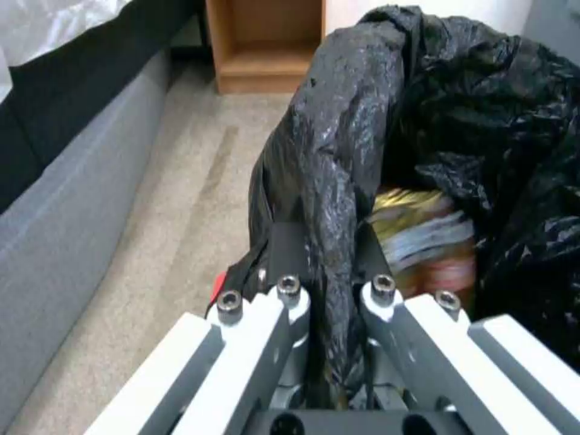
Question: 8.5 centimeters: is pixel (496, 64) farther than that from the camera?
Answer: yes

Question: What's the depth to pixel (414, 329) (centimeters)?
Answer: about 7.6 centimeters

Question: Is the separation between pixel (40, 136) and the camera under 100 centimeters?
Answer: yes

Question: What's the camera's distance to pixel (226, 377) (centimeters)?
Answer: about 6.6 centimeters

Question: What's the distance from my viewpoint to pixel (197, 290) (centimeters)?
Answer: about 55.7 centimeters

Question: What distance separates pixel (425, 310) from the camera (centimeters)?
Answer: about 7.8 centimeters

